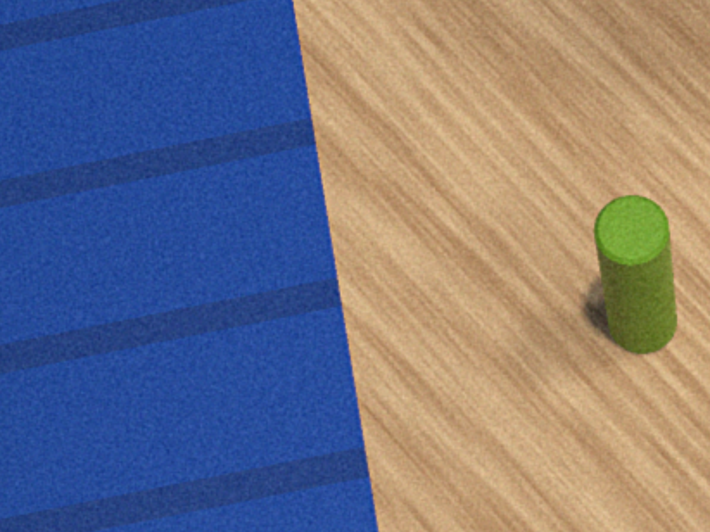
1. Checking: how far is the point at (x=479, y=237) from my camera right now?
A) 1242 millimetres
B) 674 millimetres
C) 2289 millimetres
B
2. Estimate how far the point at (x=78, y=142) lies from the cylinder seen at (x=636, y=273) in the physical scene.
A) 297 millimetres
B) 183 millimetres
B
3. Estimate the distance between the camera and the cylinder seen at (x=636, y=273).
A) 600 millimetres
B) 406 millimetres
A
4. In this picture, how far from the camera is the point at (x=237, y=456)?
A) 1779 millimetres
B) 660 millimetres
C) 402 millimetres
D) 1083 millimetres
B
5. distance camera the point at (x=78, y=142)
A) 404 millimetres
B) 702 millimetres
B
